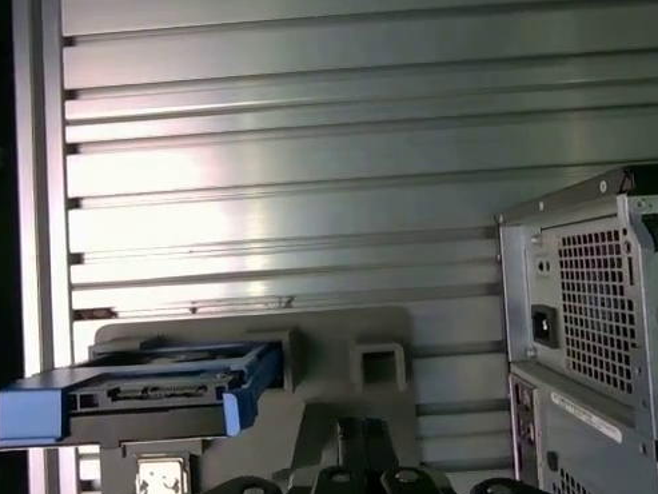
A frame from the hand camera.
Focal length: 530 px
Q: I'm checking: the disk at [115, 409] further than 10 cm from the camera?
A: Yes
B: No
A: A
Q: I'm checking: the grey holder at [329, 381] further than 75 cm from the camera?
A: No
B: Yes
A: A
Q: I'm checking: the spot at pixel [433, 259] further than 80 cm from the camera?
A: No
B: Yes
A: A
